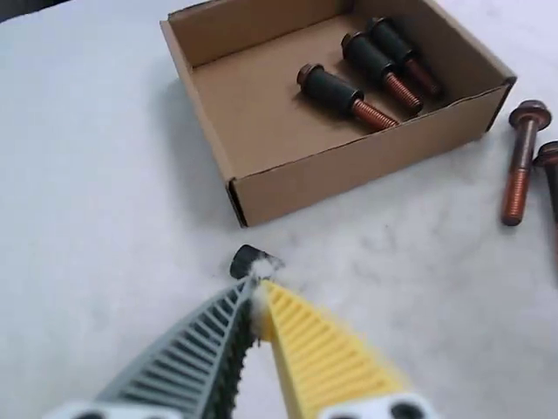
Comparing the surface at (61,122) and the surface at (268,323), the more distant object is the surface at (61,122).
In this image, the depth of the surface at (296,157) is roughly 25 cm.
From the lens, the surface at (457,399) is about 17 cm away.
The distance from the camera to the surface at (253,288) is 12 cm.
Depth-wise, the surface at (492,116) exceeds the surface at (226,370) by 13 cm.
The segment joining the surface at (268,323) and the surface at (457,399) has a length of 11 cm.
